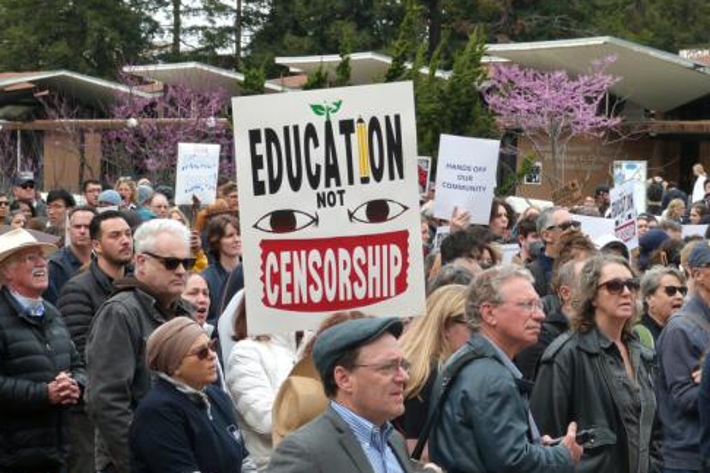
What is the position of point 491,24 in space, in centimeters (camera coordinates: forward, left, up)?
(5756, -537, 836)

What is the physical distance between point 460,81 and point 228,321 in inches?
890

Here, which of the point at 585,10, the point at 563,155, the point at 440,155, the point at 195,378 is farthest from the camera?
the point at 585,10

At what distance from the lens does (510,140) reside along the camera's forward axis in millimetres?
45052

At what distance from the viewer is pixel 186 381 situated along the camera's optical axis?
5897mm

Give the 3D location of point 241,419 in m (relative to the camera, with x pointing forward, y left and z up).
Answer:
(6.72, 0.52, -0.84)

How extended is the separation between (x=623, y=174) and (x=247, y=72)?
28.6 ft

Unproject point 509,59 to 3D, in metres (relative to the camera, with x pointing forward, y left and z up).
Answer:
(43.48, -4.58, 5.28)

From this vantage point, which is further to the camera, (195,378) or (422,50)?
(422,50)

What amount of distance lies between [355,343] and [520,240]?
28.1 ft

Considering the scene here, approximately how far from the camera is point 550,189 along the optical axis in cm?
4296

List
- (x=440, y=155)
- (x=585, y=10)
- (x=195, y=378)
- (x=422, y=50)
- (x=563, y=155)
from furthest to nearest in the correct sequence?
1. (x=585, y=10)
2. (x=563, y=155)
3. (x=422, y=50)
4. (x=440, y=155)
5. (x=195, y=378)

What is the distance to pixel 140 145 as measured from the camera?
44908mm

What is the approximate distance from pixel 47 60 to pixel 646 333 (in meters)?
56.0

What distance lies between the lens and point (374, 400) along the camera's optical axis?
171 inches

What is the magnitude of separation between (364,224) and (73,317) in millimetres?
2656

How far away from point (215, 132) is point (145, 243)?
36046 mm

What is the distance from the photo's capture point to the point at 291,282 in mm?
5945

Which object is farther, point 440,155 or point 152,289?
point 440,155

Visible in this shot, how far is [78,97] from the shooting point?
160ft

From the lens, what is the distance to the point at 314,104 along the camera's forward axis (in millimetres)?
6082

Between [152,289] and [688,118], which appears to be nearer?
[152,289]

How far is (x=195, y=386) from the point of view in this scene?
5.91 meters
